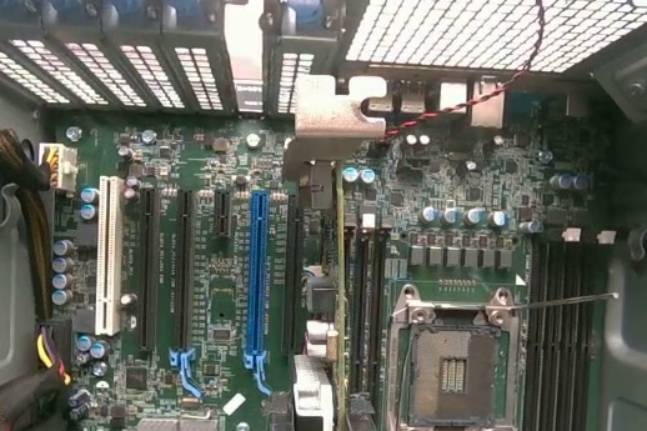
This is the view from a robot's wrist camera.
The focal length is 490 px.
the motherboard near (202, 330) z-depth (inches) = 11
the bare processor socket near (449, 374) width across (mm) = 48
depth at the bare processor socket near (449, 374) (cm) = 29
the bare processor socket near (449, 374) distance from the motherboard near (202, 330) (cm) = 14
